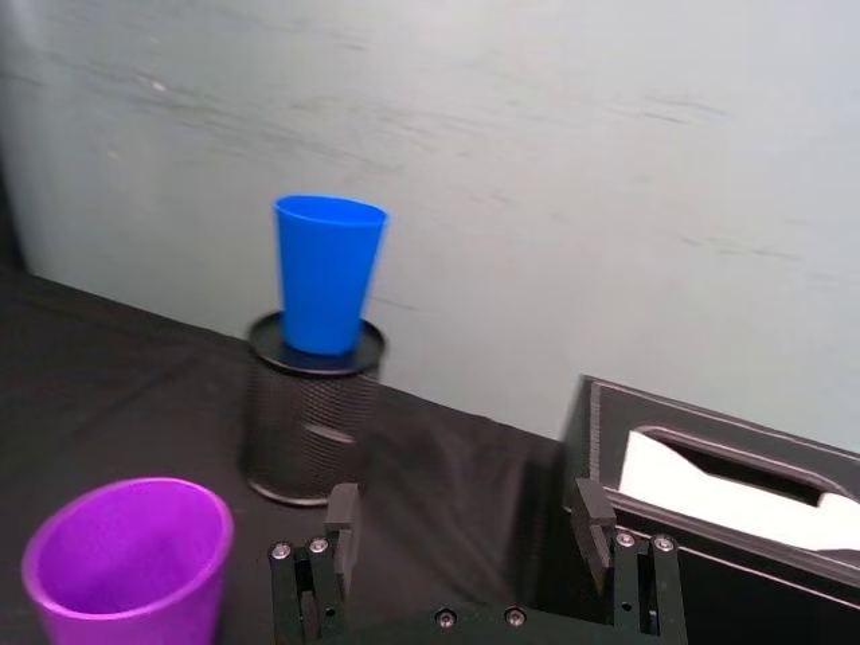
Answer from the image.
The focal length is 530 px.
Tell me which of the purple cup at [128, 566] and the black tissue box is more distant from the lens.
the black tissue box
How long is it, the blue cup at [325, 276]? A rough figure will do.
10 cm
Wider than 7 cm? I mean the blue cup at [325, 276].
no
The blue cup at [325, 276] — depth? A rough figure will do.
28 cm
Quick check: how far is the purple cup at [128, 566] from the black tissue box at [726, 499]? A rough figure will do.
27 cm
